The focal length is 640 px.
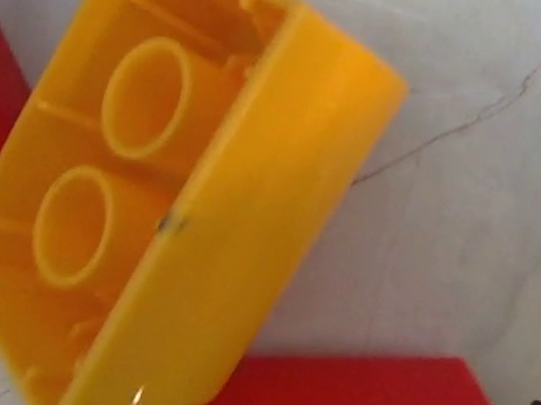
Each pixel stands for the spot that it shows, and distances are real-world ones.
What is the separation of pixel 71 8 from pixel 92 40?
0.020 metres

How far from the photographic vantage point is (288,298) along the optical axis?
0.317ft

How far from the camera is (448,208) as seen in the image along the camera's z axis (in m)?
0.093

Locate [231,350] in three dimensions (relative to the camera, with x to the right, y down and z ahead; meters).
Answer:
(-0.004, 0.017, 0.074)

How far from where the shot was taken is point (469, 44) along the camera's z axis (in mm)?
89

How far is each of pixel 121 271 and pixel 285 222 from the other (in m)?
0.017

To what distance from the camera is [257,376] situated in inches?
3.49

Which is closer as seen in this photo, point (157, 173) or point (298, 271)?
point (157, 173)

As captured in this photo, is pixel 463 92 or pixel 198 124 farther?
pixel 463 92

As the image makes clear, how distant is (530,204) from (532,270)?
0.033 ft

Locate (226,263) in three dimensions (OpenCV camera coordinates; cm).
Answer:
(-0.4, 0.6, 6.4)

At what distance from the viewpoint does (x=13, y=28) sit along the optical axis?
9.1 cm

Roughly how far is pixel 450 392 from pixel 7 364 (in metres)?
0.053

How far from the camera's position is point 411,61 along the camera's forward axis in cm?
8.9

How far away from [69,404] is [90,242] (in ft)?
0.055

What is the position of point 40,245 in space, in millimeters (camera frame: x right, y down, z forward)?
(-25, 5, 72)

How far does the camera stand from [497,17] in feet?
0.288

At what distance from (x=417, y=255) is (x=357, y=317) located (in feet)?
0.043

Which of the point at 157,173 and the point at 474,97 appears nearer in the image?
the point at 157,173

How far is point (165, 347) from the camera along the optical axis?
6.6cm

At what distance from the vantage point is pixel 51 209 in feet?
0.235
